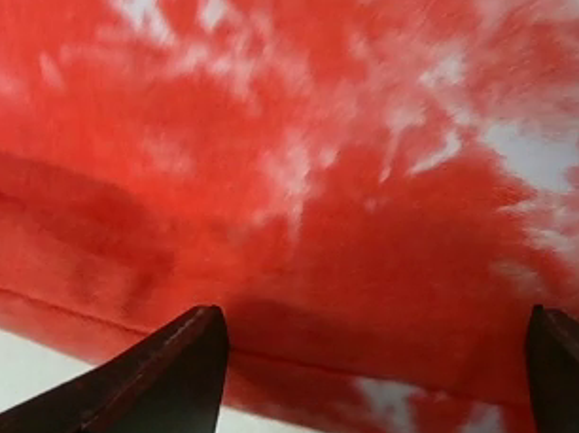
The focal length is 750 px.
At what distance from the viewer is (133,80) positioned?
0.170m

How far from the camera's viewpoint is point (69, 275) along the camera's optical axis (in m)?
0.182

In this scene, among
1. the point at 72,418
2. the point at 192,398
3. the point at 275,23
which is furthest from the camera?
the point at 275,23

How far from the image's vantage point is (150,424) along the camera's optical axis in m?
0.105

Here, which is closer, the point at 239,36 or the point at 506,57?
the point at 506,57

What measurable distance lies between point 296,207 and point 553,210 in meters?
0.053

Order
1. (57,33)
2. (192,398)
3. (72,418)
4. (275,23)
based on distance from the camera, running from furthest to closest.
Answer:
1. (57,33)
2. (275,23)
3. (192,398)
4. (72,418)

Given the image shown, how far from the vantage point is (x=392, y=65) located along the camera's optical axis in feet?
0.471

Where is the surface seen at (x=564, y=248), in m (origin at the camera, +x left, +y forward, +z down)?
(-0.052, 0.136, 0.006)

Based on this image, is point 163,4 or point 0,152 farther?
point 0,152

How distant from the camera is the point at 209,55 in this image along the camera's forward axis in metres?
0.160

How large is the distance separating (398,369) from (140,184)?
7.2 centimetres

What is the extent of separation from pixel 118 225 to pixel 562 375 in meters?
0.108

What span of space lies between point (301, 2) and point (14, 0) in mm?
72

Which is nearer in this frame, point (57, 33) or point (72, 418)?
point (72, 418)

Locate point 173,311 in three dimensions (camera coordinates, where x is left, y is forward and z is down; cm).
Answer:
(2.6, 17.2, 2.1)

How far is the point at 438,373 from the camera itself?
6.02 inches

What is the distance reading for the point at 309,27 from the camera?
0.149m

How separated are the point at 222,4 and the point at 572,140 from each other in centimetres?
7.5

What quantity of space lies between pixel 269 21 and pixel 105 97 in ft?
0.150

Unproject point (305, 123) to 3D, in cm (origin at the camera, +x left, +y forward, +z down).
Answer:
(-0.4, 15.5, -1.9)

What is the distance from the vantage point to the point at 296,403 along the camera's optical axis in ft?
0.541

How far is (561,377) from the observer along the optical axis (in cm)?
11.7
